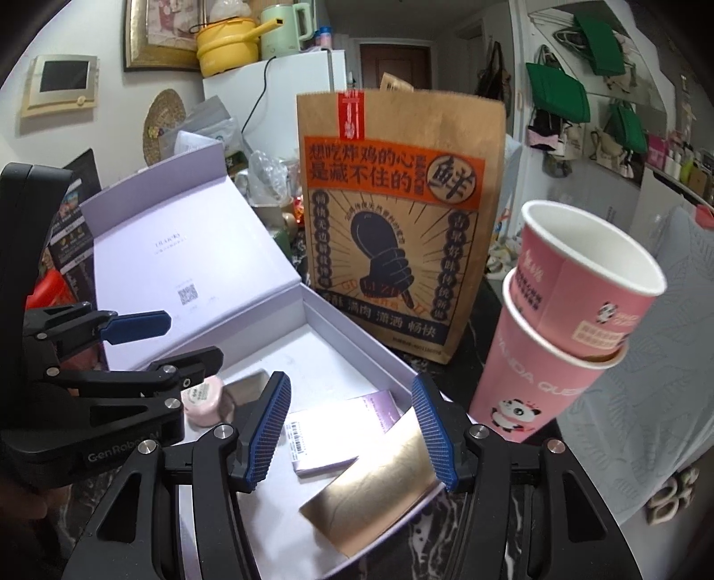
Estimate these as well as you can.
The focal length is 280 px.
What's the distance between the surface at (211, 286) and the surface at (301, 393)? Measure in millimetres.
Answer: 139 millimetres
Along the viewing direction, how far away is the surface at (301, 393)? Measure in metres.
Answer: 0.240 metres
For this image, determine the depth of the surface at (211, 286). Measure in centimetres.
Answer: 25.1 centimetres
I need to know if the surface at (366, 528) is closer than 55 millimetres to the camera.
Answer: no
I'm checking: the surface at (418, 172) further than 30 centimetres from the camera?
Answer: no
